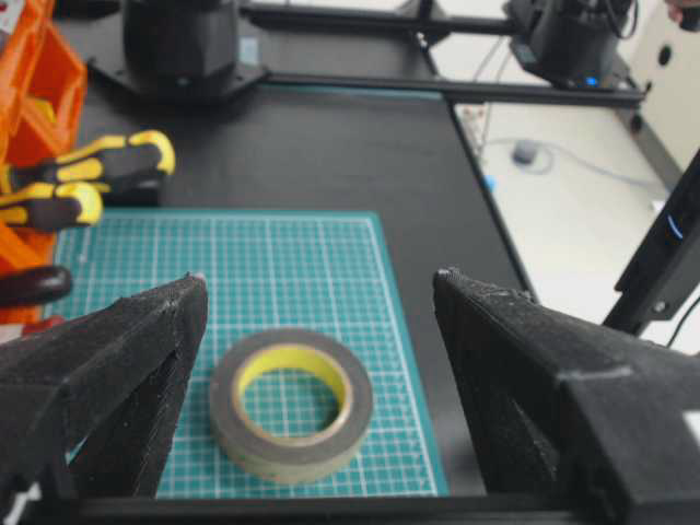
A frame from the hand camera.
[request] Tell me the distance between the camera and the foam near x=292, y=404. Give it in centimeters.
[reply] I'd estimate 51.8 cm.
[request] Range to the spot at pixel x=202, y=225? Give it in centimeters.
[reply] Estimated at 63.4 cm.
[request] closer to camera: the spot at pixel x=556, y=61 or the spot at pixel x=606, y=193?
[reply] The spot at pixel x=556, y=61 is the nearer one.
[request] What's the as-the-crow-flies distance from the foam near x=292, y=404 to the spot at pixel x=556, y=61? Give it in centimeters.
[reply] Roughly 58.7 cm.
